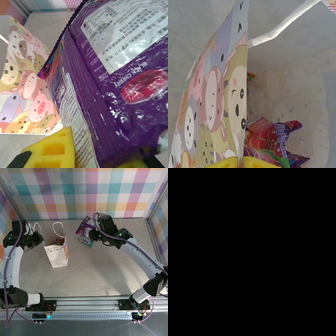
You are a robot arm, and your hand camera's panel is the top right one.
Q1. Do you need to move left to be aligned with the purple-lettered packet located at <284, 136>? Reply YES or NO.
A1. NO.

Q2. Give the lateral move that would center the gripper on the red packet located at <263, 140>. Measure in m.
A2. 0.025 m right, more or less.

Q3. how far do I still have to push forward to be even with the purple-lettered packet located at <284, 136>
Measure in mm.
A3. The purple-lettered packet located at <284, 136> is 75 mm ahead.

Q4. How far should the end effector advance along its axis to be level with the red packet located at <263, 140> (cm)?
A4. Approx. 7.5 cm.

